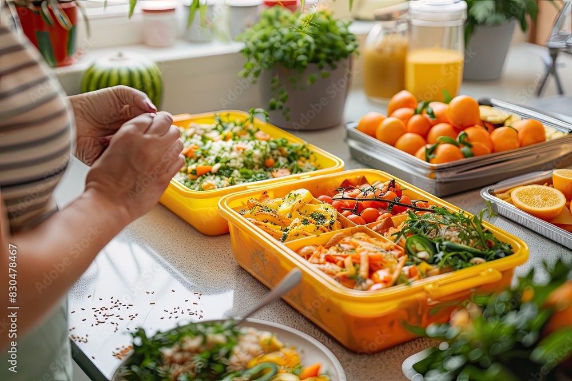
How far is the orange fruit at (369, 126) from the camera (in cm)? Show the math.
Edge pixels: (376, 112), (365, 133)
True size ≈ 5.9 cm
Size in the image = √((376 − 365)² + (133 − 112)²) = 24 px
Focal length ≈ 620 px
Distance from the camera = focal length × true size / size in the image = 620 × 5.9 / 24 = 152.4 cm
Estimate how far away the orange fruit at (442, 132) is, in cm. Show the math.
Edge pixels: (426, 137), (458, 131)
True size ≈ 7.2 cm
Size in the image = √((458 − 426)² + (137 − 131)²) = 33 px
Distance from the camera = focal length × true size / size in the image = 620 × 7.2 / 33 = 135.3 cm
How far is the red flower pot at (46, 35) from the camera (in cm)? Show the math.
Edge pixels: (59, 2), (59, 67)
True size ≈ 16.9 cm
Size in the image = 67 − 2 = 65 px
Distance from the camera = focal length × true size / size in the image = 620 × 16.9 / 65 = 161.2 cm
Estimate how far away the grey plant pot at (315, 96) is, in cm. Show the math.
Edge pixels: (259, 84), (351, 84)
True size ≈ 25.0 cm
Size in the image = 351 − 259 = 92 px
Distance from the camera = focal length × true size / size in the image = 620 × 25.0 / 92 = 168.5 cm
